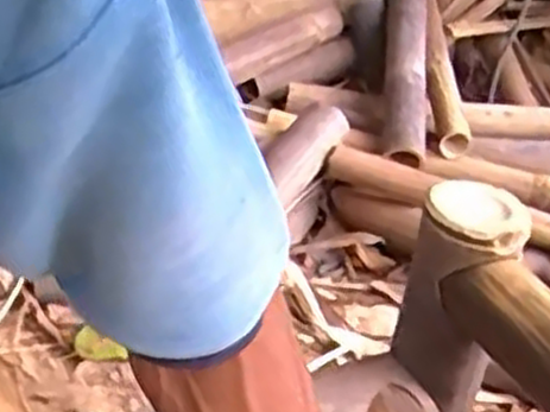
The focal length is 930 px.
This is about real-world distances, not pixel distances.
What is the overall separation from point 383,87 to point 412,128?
0.120 meters

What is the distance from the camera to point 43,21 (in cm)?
20.8

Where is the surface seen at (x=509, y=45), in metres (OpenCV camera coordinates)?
(0.449, -0.307, 1.784)

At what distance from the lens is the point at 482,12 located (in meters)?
1.795

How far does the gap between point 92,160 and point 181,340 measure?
110mm

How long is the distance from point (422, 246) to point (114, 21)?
0.470m

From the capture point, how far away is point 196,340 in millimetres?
351

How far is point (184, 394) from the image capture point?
418 millimetres

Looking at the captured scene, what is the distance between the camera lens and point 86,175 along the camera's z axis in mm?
266

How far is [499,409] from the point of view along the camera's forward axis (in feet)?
3.968

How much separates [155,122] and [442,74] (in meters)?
1.432

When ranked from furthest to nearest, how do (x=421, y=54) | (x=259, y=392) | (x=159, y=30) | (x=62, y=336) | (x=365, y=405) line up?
(x=421, y=54) > (x=62, y=336) > (x=365, y=405) > (x=259, y=392) > (x=159, y=30)

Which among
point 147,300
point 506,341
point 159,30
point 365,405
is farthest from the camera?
point 365,405

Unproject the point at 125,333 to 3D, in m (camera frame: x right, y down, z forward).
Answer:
(-0.056, 0.048, 0.349)

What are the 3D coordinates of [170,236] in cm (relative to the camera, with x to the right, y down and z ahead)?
(-3.1, 0.9, 28.0)

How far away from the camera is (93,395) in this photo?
1.146m

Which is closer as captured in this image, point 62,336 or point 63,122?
point 63,122

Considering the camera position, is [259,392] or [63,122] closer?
[63,122]

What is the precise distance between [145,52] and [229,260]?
0.352 feet

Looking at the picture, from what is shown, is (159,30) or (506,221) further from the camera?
(506,221)

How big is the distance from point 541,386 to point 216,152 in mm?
372

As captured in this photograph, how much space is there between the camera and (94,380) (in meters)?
1.170

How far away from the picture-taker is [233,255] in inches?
12.39
